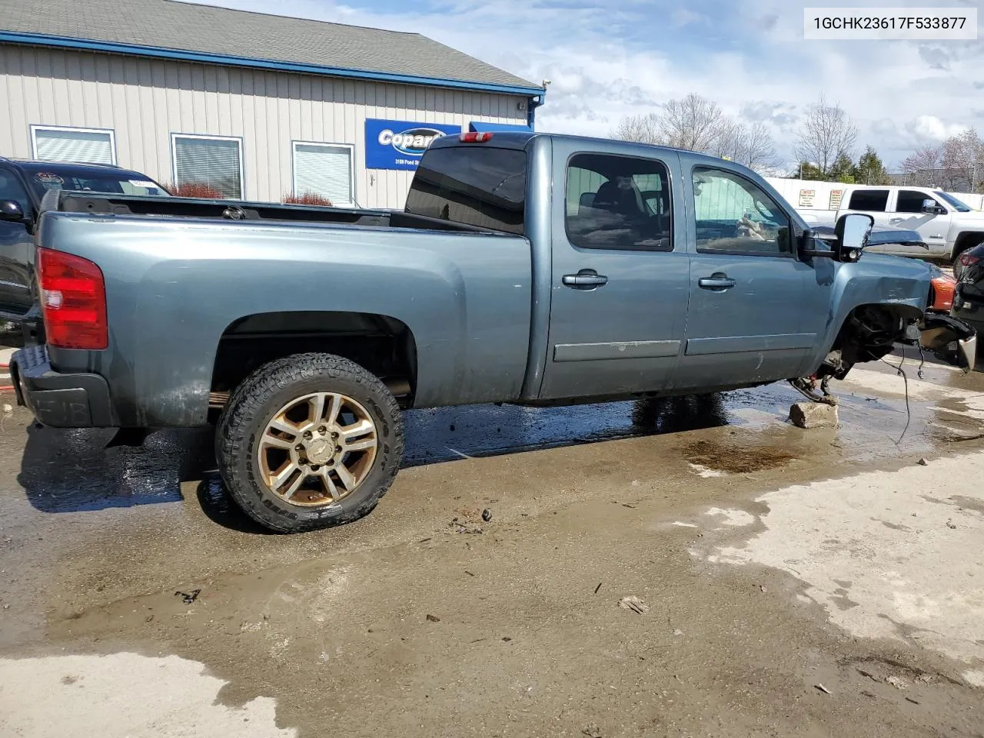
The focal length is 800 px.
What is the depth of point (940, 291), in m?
6.135
